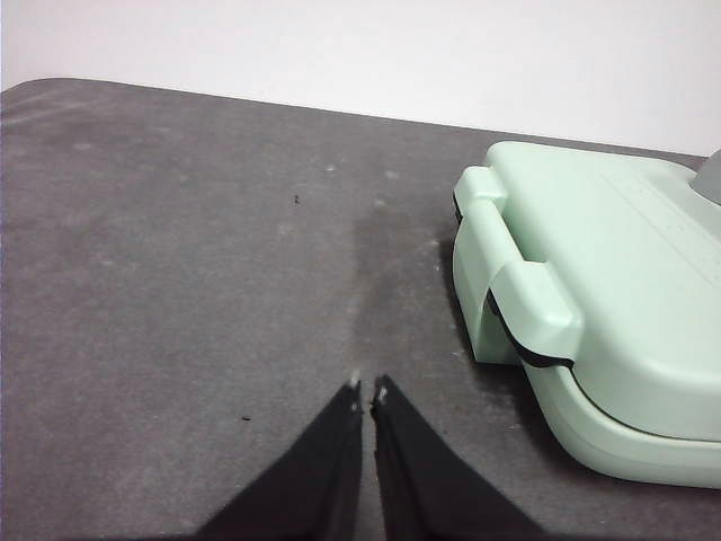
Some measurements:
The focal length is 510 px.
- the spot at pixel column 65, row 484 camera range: 213 mm
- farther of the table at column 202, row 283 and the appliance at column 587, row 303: the table
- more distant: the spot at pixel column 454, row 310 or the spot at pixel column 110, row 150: the spot at pixel column 110, row 150
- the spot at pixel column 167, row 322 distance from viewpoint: 302 mm
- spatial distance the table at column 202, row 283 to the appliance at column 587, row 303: 235 mm
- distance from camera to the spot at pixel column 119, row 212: 398 mm
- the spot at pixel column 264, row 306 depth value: 328 mm
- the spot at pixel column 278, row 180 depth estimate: 485 mm
